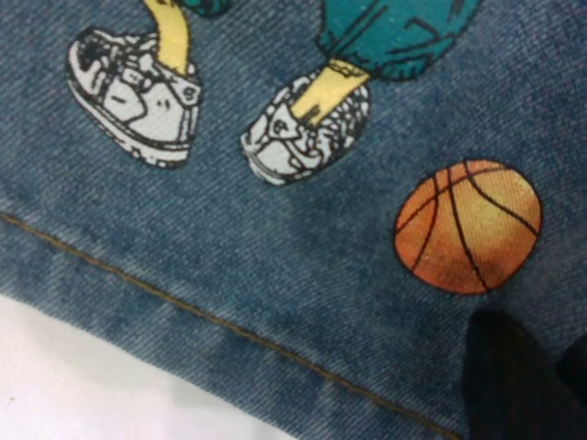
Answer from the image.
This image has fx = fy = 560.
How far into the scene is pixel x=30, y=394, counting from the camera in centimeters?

about 11.2 cm

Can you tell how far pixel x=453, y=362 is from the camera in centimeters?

about 10.9 cm

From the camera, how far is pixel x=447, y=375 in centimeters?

about 10.9 cm

